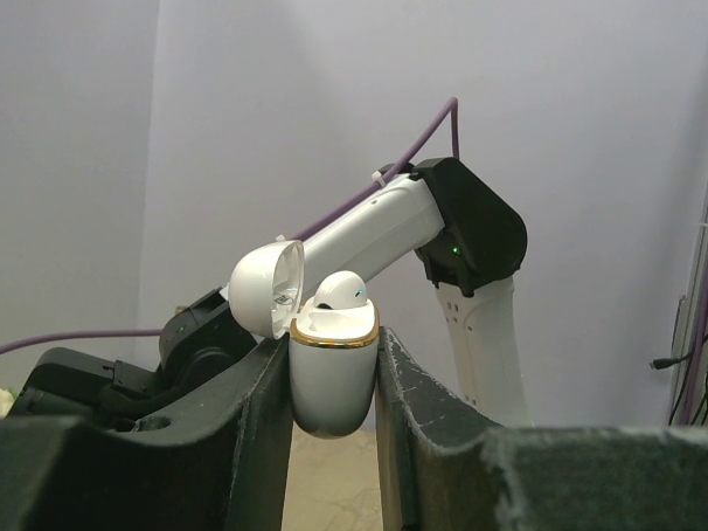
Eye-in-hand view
Need depth of point <562, 220> from the camera. Report lengths in centimeters.
=> Roughly 73.0 centimeters
In terms of distance from the camera, does point <208, 201> exceed point <706, 333>? Reply YES or NO.
=> YES
Please report the distance between the lens and point <125, 300>. Report lengths in centimeters.
=> Roughly 95.9 centimeters
Tell me the distance from the viewpoint to point <687, 119>. Report lengths in centimeters.
=> Roughly 66.7 centimeters
Estimate the distance from the camera to point <8, 67>. Report lengths in centimeters.
=> Roughly 67.6 centimeters
What's the 3D distance point <125, 300> to point <8, 67> (centimeters)?
=> Roughly 46.4 centimeters
Point <316, 241> — depth (centimeters)?
=> Roughly 34.3 centimeters
